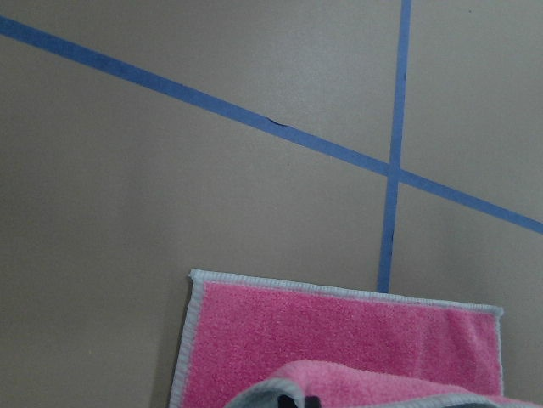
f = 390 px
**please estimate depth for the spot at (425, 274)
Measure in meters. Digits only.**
0.282

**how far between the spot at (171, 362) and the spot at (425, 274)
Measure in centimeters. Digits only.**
18.2

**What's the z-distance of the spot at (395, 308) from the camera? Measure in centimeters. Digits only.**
26.2

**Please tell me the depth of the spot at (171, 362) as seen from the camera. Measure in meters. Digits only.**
0.207

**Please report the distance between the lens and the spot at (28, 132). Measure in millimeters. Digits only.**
200

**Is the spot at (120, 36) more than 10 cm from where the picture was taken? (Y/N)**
Y

